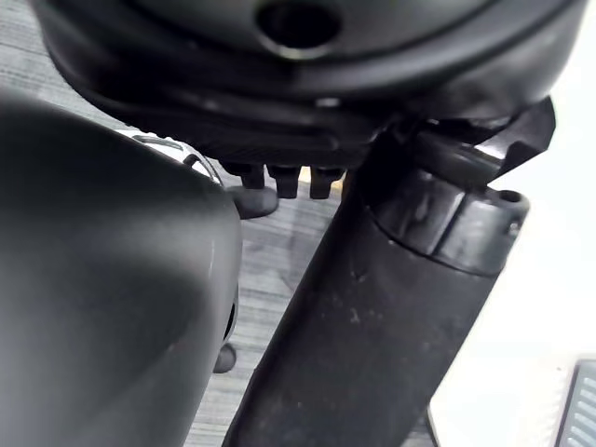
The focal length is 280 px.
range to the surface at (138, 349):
9 centimetres.
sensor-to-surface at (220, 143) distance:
6 centimetres.
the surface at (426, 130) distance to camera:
6 centimetres.
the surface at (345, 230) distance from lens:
7 centimetres.
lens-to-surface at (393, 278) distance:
6 centimetres.
